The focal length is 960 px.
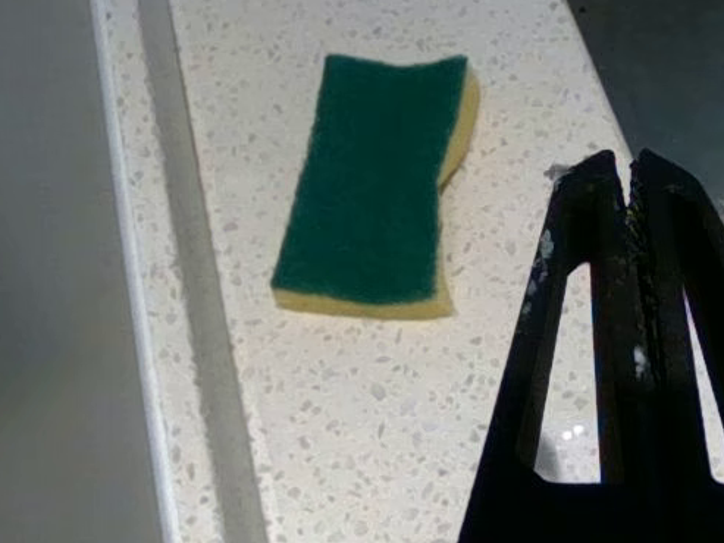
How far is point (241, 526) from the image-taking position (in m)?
0.294

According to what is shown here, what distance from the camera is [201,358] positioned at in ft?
1.038

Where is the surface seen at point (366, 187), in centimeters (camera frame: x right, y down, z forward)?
(0.3, -3.3, 37.4)

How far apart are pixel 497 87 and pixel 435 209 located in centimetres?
6.5

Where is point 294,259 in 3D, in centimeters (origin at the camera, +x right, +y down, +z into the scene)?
(-2.4, -0.5, 36.3)

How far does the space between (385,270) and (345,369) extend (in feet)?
0.130

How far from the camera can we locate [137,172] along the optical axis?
0.371m

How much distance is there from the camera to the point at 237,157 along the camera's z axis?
15.64 inches

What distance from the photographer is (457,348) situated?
33.2 cm

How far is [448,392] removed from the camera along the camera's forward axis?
0.325 m

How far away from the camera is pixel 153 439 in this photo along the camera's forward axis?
0.293m

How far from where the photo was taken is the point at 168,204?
0.359 m

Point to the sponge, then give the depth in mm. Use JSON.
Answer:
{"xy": [376, 187], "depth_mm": 373}

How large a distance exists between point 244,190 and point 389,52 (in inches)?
3.40
